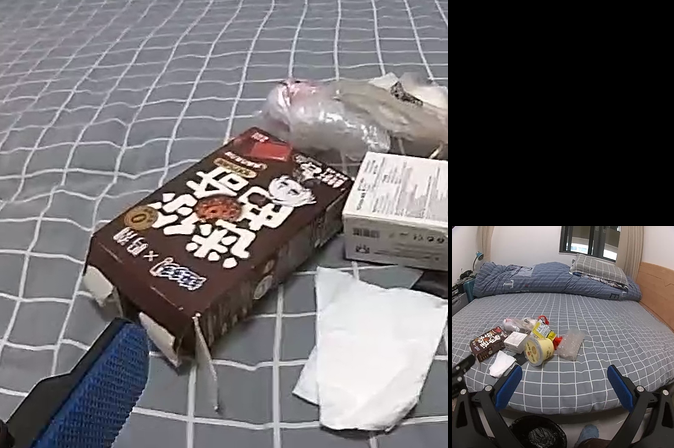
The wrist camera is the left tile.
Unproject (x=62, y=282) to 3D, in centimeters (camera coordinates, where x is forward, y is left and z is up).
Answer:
(34.9, 11.4, -4.1)

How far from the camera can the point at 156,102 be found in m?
0.520

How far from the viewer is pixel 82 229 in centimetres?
38.6

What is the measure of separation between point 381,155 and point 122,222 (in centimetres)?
18.2

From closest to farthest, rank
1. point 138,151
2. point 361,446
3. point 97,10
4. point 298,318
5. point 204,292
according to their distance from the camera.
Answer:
point 361,446 → point 204,292 → point 298,318 → point 138,151 → point 97,10

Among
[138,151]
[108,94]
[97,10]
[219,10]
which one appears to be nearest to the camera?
[138,151]

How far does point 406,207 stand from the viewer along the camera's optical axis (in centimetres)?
30.4

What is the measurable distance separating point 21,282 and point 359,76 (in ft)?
1.247

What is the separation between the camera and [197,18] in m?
0.704

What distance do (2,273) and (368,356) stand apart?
0.864ft

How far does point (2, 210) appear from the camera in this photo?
0.416 metres

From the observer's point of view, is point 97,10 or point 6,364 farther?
point 97,10

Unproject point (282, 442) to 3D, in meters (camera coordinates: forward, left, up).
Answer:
(0.249, -0.025, -0.112)

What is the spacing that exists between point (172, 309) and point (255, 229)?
70 millimetres

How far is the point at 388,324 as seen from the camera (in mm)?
278

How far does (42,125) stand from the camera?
518mm

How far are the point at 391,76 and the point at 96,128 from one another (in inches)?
11.20

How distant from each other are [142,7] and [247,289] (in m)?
0.638

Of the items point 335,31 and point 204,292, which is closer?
point 204,292

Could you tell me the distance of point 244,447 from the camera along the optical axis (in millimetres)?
251

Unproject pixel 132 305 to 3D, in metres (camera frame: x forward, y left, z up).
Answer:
(0.289, 0.053, -0.046)

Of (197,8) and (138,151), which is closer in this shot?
(138,151)

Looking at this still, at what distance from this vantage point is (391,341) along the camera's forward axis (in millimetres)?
269
